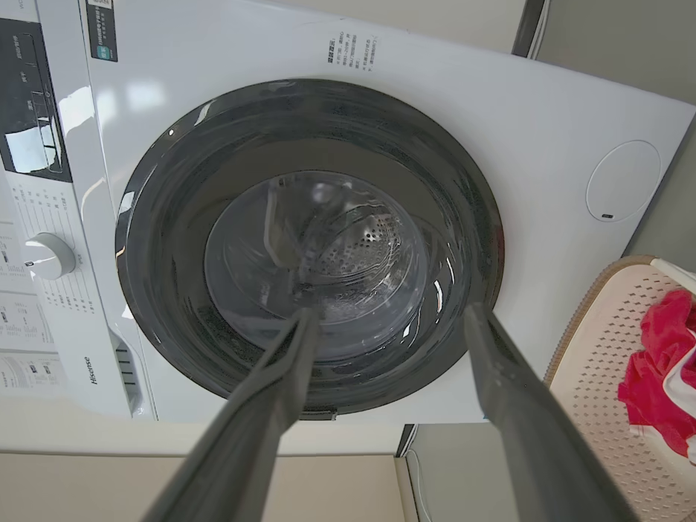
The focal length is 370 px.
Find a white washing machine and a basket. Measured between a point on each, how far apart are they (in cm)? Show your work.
White washing machine: pixel (273, 158), depth ~ 43.8 cm
Basket: pixel (670, 493), depth ~ 45.2 cm
Offset in the image plane ~ 64.7 cm
Depth offset = 45.2 - 43.8 = 1.4 cm
Distance = sqrt(offset in the image plane**2 + depth offset**2) = sqrt(64.7**2 + 1.4**2) = 64.7 cm
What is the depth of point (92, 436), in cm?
143.2
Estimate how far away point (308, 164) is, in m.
0.450
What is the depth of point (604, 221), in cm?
55.3
